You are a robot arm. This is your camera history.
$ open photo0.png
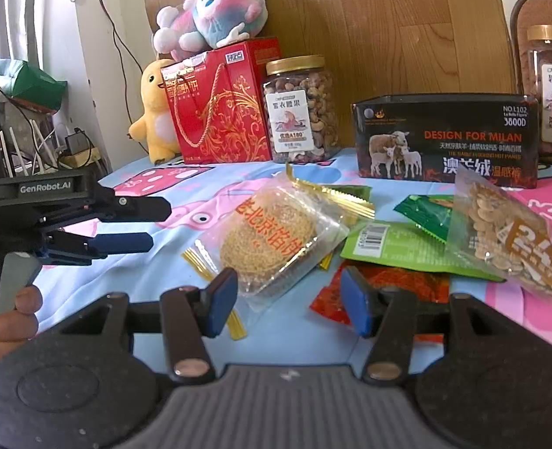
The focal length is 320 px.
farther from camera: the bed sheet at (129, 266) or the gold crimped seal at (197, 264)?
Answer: bed sheet
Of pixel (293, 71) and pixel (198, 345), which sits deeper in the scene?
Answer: pixel (293, 71)
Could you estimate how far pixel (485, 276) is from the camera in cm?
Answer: 16.4
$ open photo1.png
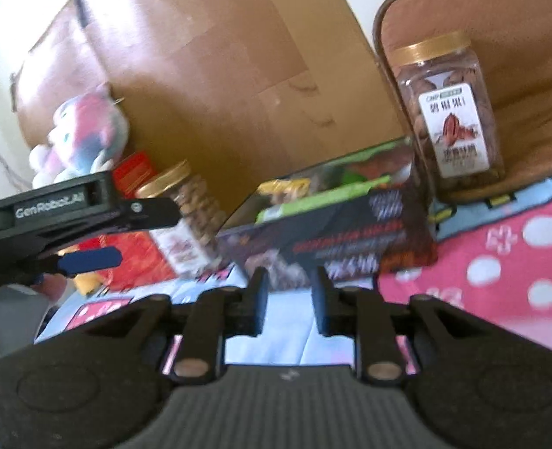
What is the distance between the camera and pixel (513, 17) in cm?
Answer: 27.3
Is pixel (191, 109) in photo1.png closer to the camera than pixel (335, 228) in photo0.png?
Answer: no
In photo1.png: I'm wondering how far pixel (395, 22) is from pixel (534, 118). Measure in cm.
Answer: 23.7
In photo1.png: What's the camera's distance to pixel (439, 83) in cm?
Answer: 28.1
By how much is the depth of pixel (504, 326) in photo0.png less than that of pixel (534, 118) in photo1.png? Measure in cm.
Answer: 26.5
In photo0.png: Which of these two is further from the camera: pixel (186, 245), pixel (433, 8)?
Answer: pixel (433, 8)
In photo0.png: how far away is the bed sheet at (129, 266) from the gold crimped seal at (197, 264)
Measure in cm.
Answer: 9.7
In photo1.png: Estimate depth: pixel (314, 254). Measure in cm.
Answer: 30.5
